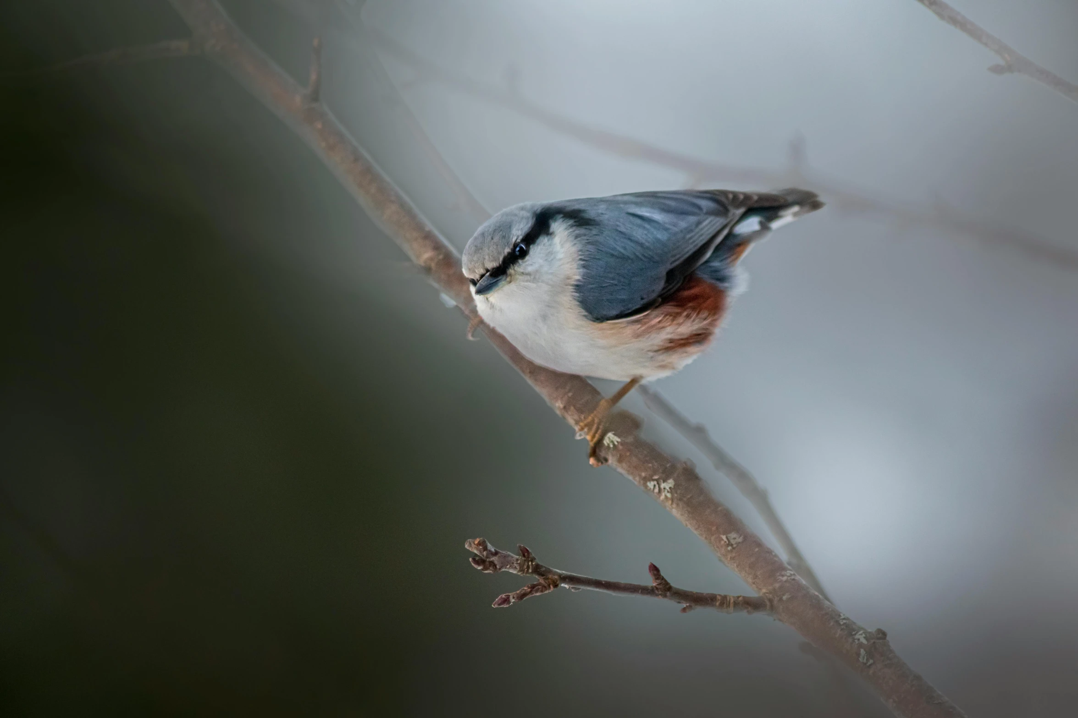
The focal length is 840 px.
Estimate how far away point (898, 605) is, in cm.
33.0
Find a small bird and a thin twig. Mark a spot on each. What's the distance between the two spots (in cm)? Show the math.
Small bird: pixel (620, 279), depth ~ 28.8 cm
Thin twig: pixel (616, 588), depth ~ 22.3 cm
Offset across the image ~ 8.9 cm
Depth offset = 28.8 - 22.3 = 6.5 cm
Distance = sqrt(offset across the image**2 + depth offset**2) = sqrt(8.9**2 + 6.5**2) = 11.0 cm
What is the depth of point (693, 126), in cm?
39.9
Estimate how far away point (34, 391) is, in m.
0.30
